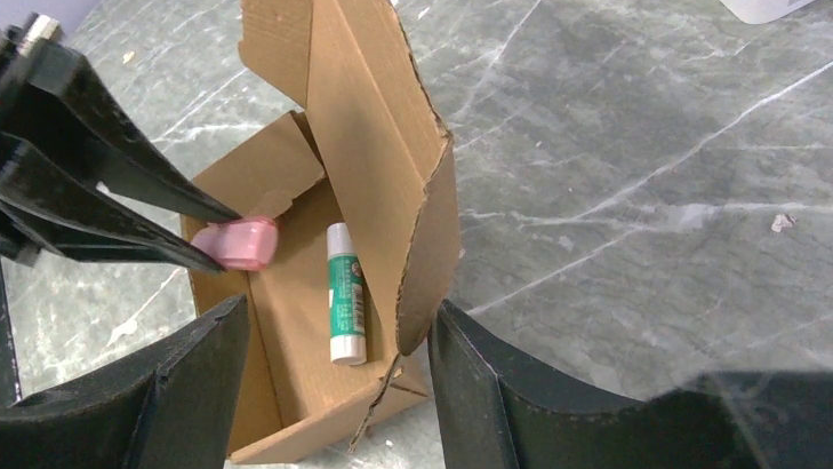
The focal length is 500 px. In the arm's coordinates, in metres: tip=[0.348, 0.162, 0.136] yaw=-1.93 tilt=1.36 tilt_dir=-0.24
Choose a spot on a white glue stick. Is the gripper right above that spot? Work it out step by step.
White glue stick: at (346, 291)
Going straight down, the gripper lands at: (464, 384)
Error right in the image ≈ -0.056 m
Error up in the image ≈ 0.053 m
Image right, in the arm's axes = (cos(yaw), sin(yaw)) = (cos(-1.93), sin(-1.93)) = (-0.352, -0.936)
Image up, in the arm's axes = (-sin(yaw), cos(yaw)) = (0.936, -0.352)
Move = error right × image right + error up × image up = -0.056 × (-0.352, -0.936) + 0.053 × (0.936, -0.352) = (0.069, 0.034) m
Goal = tip + move = (0.348, 0.162) + (0.069, 0.034) = (0.417, 0.196) m
Length of the move = √(0.069² + 0.034²) = 0.077 m
Lined up (within 0.02 m)? 0.077 ≥ 0.02, so no
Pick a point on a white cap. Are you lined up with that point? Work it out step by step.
White cap: at (350, 342)
Going straight down, the gripper lands at: (464, 384)
Error right in the image ≈ -0.054 m
Error up in the image ≈ 0.024 m
Image right, in the arm's axes = (cos(yaw), sin(yaw)) = (cos(-1.93), sin(-1.93)) = (-0.352, -0.936)
Image up, in the arm's axes = (-sin(yaw), cos(yaw)) = (0.936, -0.352)
Move = error right × image right + error up × image up = -0.054 × (-0.352, -0.936) + 0.024 × (0.936, -0.352) = (0.041, 0.042) m
Goal = tip + move = (0.348, 0.162) + (0.041, 0.042) = (0.389, 0.204) m
Length of the move = √(0.041² + 0.042²) = 0.059 m
Lined up (within 0.02 m)? 0.059 ≥ 0.02, so no
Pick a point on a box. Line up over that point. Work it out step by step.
Box: at (346, 161)
Going straight down, the gripper lands at: (464, 384)
Error right in the image ≈ -0.027 m
Error up in the image ≈ 0.097 m
Image right, in the arm's axes = (cos(yaw), sin(yaw)) = (cos(-1.93), sin(-1.93)) = (-0.352, -0.936)
Image up, in the arm's axes = (-sin(yaw), cos(yaw)) = (0.936, -0.352)
Move = error right × image right + error up × image up = -0.027 × (-0.352, -0.936) + 0.097 × (0.936, -0.352) = (0.100, -0.009) m
Goal = tip + move = (0.348, 0.162) + (0.100, -0.009) = (0.448, 0.153) m
Length of the move = √(0.100² + (-0.009)²) = 0.100 m
Lined up to begin with (within 0.02 m)? 0.100 ≥ 0.02, so no
